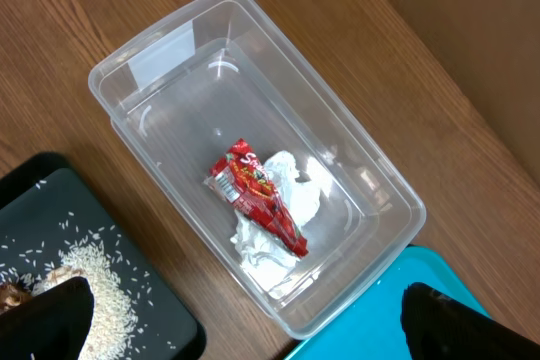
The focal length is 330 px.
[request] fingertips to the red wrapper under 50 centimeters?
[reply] yes
